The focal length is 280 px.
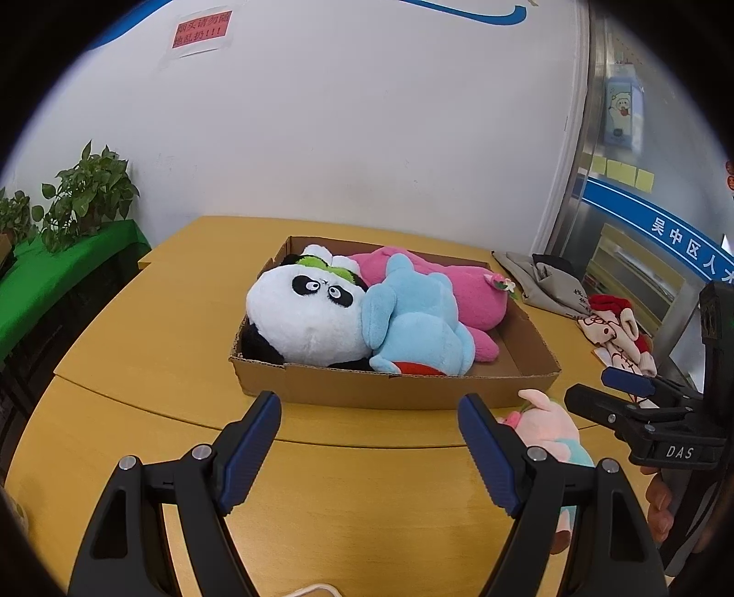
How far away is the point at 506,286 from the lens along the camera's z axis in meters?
0.415

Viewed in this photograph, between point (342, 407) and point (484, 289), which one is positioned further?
point (484, 289)

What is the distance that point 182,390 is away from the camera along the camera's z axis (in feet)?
0.972

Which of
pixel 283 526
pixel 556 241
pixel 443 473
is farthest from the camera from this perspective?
pixel 556 241

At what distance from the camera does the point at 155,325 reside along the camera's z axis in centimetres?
37.3

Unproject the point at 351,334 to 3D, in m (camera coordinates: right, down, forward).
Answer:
(-0.018, 0.018, 0.307)

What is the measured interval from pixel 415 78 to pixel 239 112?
1.827ft

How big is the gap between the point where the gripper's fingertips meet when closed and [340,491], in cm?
18.1

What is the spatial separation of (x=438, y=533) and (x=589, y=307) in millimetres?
735

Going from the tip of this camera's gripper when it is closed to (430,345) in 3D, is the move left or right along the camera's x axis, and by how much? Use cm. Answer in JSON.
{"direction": "right", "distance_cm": 7.0}

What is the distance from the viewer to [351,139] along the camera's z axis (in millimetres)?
742

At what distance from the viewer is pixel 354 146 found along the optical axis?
0.756 m

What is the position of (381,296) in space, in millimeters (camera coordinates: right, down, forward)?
(15, -24, 326)

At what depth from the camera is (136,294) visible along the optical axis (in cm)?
42.7

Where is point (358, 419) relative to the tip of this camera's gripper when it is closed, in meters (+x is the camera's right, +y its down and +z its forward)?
(-0.011, 0.086, 0.191)

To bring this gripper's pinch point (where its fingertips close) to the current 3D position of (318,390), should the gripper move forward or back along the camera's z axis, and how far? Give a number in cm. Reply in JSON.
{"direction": "forward", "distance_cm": 16.6}

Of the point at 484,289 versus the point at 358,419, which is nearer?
the point at 358,419

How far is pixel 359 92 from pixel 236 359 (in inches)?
32.53

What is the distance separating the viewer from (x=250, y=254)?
0.626m

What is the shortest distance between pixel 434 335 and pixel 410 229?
69.9cm

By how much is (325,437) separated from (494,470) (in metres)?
0.248

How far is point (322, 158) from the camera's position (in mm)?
772

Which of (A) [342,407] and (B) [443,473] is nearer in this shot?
(B) [443,473]

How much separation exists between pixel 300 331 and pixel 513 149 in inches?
37.37

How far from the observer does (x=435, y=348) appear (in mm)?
306

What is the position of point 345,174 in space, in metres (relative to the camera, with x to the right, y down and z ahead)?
(-0.073, -0.454, 0.808)

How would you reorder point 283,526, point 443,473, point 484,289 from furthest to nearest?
point 484,289 > point 443,473 > point 283,526
